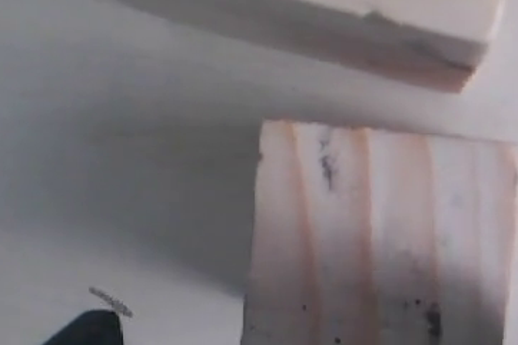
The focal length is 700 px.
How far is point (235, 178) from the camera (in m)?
0.189
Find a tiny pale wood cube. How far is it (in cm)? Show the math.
Position in the image: (385, 229)
Edge pixels: (253, 250), (508, 276)
Size in pixels = sqrt((508 - 253)**2 + (276 - 250)**2) = 256 px
Physical size ~ 4.8 cm
Distance from the camera = focal length * physical size / size in pixels = 700 * 4.8 / 256 = 13.1 cm
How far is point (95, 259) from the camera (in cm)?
19.5
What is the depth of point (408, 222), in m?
0.133
